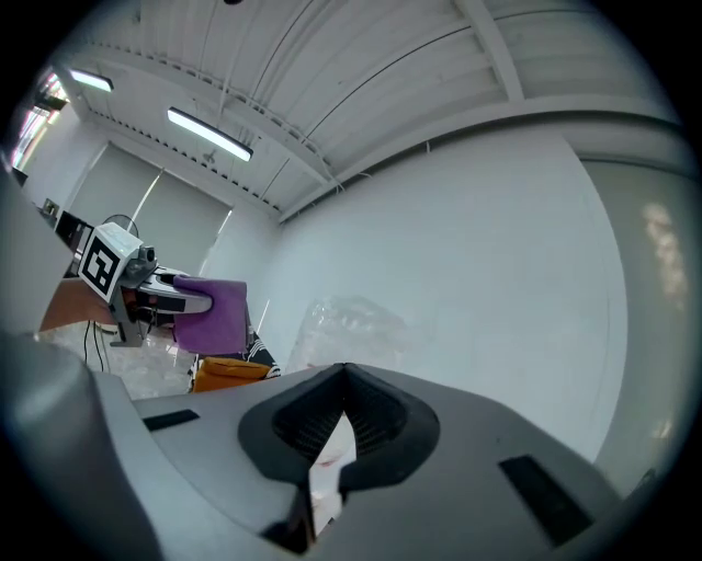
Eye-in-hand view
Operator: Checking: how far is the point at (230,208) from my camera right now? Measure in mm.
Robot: 2644 millimeters.
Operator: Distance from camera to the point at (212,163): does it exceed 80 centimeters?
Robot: Yes.
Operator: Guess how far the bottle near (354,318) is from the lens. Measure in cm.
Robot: 36.7 centimeters, roughly.
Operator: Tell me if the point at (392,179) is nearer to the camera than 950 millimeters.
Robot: No.
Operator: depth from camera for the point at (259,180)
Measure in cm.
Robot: About 230.8 centimeters from the camera.
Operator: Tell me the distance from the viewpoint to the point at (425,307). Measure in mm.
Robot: Close to 679 millimeters.
